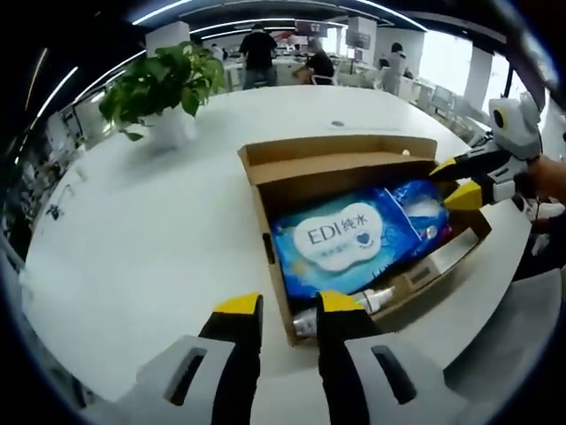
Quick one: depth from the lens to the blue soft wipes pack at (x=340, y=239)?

about 8.0 inches

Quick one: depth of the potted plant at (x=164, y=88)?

about 10.8 inches

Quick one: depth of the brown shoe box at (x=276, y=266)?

about 5.7 inches

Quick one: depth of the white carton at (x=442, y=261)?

about 5.9 inches

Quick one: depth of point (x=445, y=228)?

about 8.1 inches

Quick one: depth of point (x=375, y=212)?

about 8.7 inches

